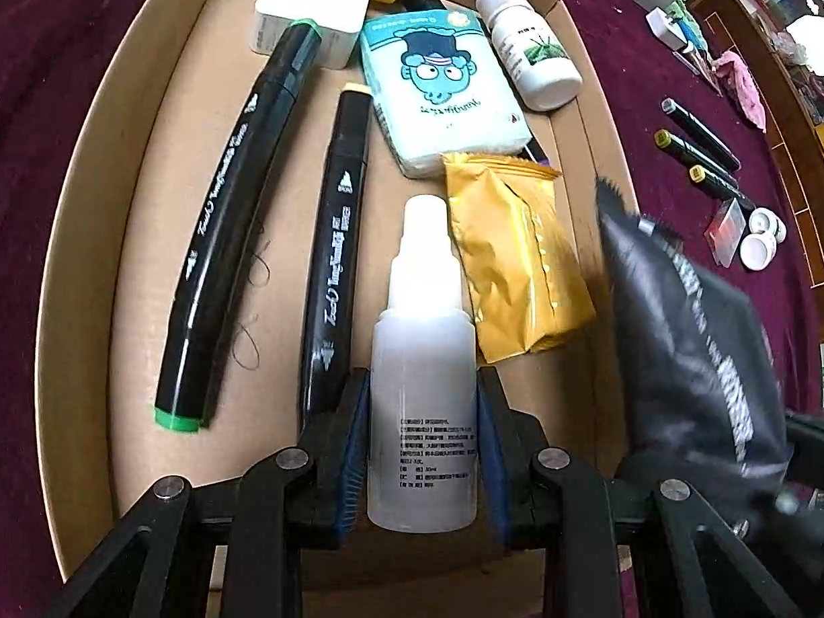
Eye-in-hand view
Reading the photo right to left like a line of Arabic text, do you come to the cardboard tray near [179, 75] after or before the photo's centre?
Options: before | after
after
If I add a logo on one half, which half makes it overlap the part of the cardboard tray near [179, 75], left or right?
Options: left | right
left
